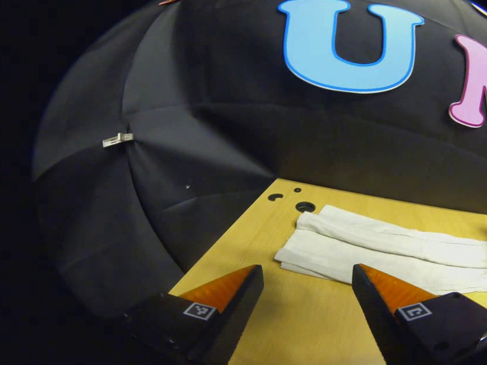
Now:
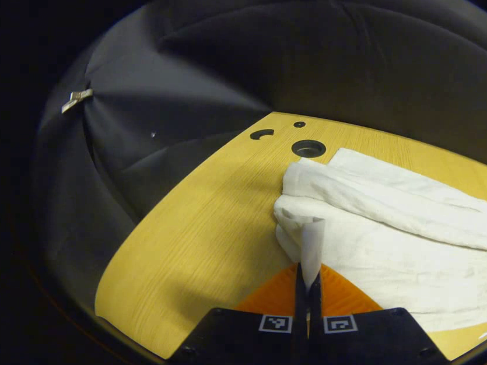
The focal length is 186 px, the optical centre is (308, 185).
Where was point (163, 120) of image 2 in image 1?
[199, 178]
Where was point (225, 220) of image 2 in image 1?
[264, 245]
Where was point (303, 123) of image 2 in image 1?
[300, 189]
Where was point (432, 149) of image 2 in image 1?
[382, 200]
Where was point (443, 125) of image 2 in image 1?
[387, 185]
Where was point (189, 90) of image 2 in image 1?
[222, 159]
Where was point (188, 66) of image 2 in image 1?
[222, 141]
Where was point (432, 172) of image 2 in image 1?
[380, 215]
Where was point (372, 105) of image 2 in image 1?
[342, 178]
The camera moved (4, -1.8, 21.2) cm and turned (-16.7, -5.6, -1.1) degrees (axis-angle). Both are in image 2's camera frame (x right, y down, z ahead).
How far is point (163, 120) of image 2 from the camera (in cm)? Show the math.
In image 1: (199, 178)
Lens distortion: too large to triangulate
Depth ≈ 30.5 cm
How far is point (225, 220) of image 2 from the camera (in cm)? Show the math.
In image 1: (264, 245)
Lens distortion: too large to triangulate
Depth ≈ 20.2 cm
